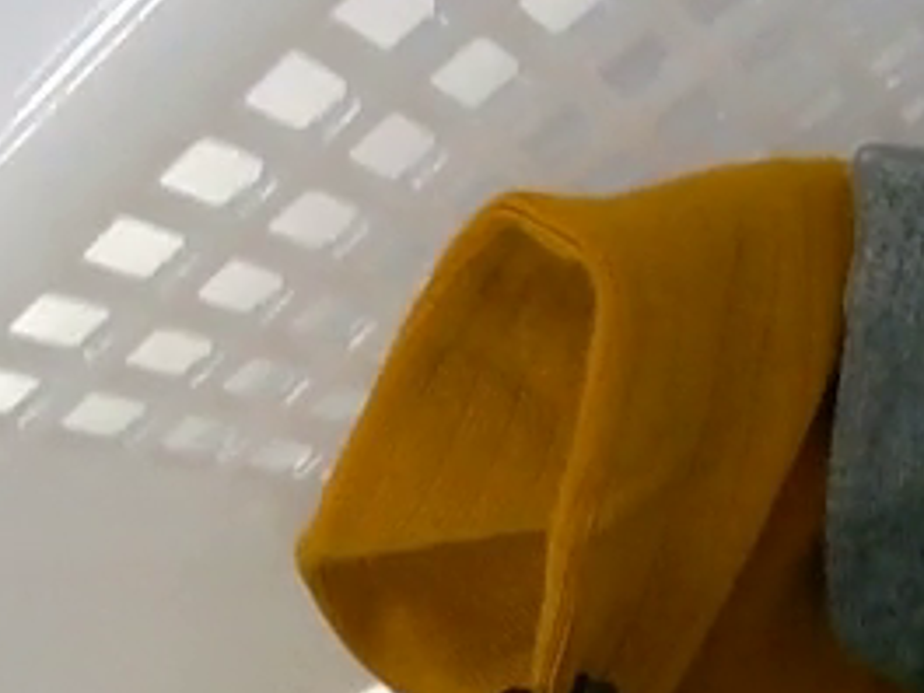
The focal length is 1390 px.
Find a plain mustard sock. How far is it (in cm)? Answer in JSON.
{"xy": [575, 491], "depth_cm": 13.4}
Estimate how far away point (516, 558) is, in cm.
16.9
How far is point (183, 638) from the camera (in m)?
0.165
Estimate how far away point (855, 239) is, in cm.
14.7
